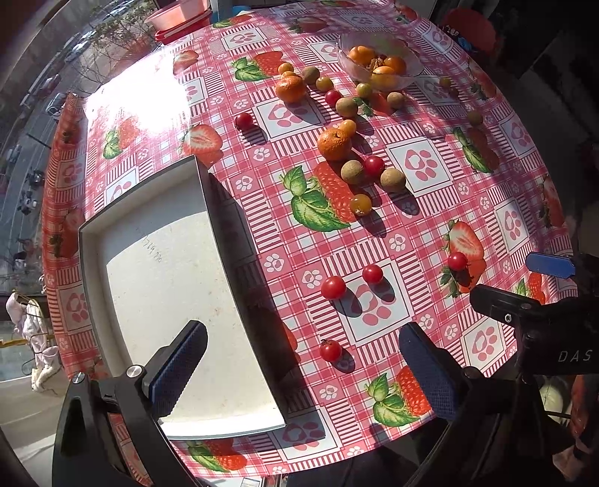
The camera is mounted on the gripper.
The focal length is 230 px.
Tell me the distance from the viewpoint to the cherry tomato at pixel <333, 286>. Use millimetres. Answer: 209 millimetres
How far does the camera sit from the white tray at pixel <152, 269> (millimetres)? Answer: 226 millimetres
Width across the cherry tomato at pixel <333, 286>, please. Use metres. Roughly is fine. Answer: 0.02 metres
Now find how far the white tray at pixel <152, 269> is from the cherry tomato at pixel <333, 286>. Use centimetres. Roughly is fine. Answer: 20 centimetres
